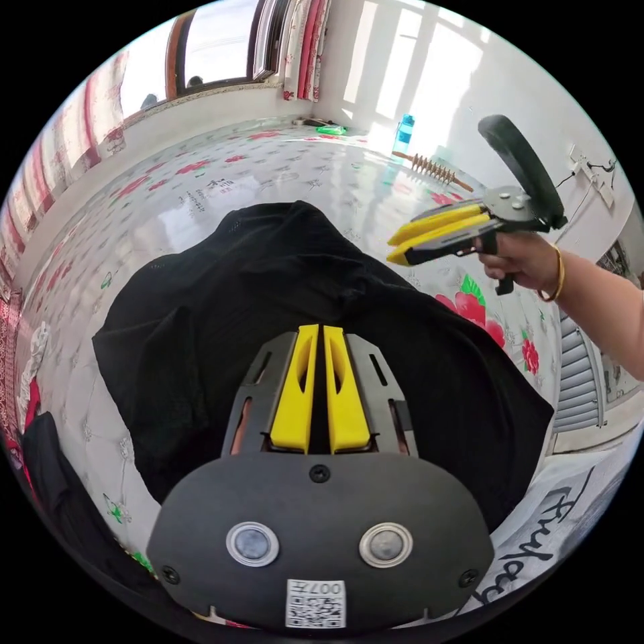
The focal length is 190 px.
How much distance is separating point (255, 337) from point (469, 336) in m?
0.319

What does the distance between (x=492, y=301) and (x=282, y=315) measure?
44.2 cm

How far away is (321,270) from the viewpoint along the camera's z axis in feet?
0.918

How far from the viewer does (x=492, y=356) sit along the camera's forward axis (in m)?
0.245

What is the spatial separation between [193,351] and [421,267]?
40.5cm

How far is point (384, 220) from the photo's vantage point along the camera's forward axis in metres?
0.387

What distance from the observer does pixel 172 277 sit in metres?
0.253

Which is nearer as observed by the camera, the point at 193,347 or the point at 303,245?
the point at 193,347

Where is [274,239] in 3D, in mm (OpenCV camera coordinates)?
(-90, -152, 303)

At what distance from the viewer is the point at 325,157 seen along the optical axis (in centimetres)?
56.9

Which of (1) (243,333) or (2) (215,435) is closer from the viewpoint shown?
(2) (215,435)

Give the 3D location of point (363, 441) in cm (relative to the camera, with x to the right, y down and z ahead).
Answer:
(1.4, 4.2, 6.0)

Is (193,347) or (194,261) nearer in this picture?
(193,347)

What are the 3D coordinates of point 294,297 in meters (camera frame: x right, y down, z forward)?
(-0.043, -0.041, 0.259)

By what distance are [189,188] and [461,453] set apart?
915 mm

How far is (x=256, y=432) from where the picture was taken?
0.061 meters

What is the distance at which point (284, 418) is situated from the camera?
0.067 meters

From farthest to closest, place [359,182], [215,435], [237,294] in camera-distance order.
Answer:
1. [359,182]
2. [237,294]
3. [215,435]

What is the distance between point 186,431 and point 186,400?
1.47 inches

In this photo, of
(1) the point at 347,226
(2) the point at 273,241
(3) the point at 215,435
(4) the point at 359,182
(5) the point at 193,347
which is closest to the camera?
(3) the point at 215,435

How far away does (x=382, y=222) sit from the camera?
38.2 cm

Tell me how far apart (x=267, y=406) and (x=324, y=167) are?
2.379ft

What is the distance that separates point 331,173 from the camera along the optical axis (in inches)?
19.20
